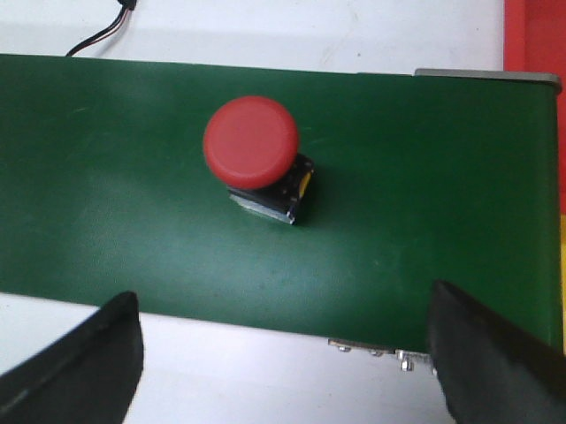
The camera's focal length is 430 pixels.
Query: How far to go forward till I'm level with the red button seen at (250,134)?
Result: 6.9 cm.
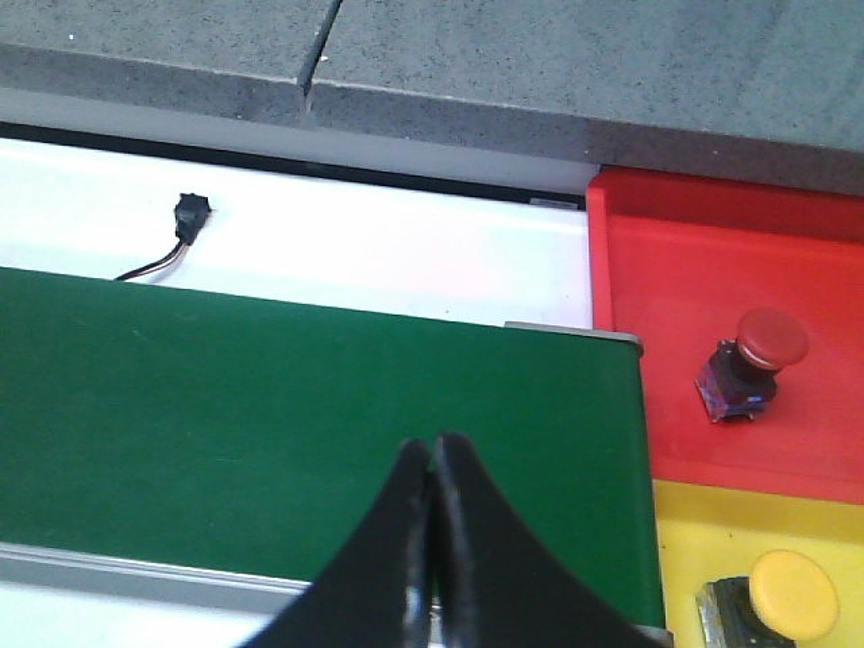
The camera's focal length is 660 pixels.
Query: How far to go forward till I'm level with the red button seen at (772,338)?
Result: 24.5 cm.
